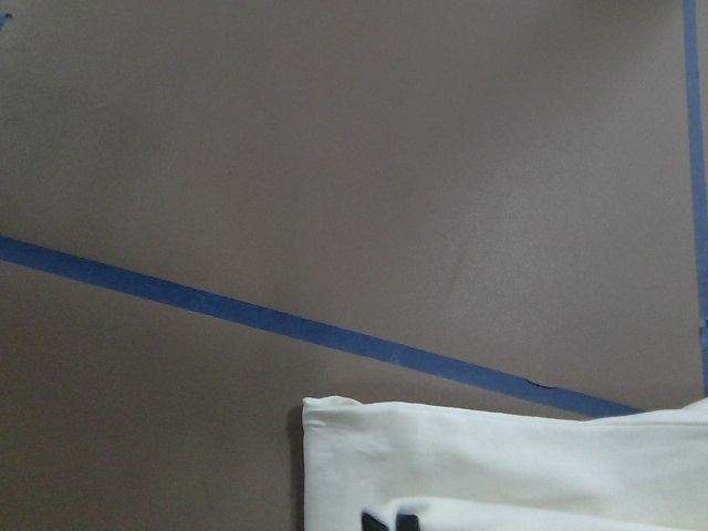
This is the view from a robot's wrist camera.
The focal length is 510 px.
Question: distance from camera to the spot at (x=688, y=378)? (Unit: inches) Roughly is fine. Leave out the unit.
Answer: 10

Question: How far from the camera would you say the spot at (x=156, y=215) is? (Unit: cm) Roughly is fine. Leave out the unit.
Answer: 24

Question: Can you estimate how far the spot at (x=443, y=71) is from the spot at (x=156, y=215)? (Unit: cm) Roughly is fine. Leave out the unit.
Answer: 18

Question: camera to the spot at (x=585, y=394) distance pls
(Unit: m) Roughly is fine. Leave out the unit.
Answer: 0.25

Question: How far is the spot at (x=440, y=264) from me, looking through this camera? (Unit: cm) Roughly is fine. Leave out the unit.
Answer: 25

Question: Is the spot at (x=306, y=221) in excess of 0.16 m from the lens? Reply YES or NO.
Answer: YES.

